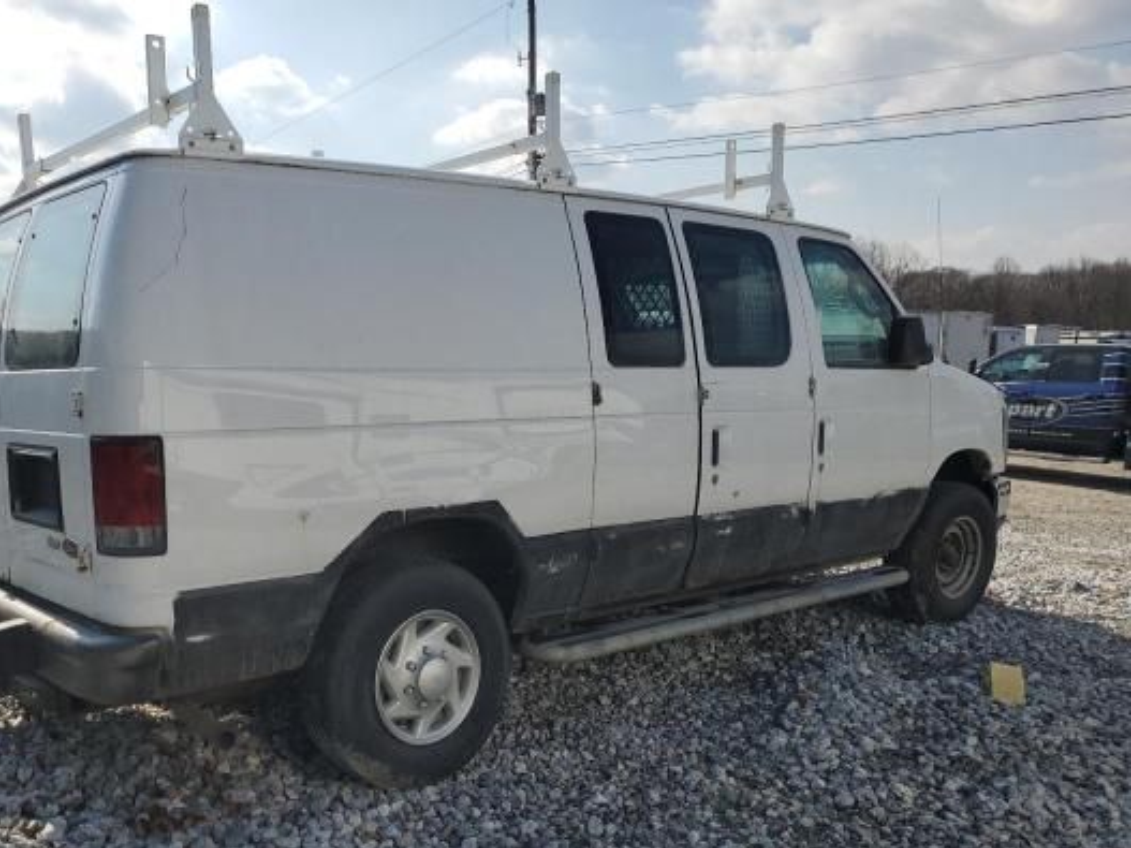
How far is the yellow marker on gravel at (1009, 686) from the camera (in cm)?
530.5
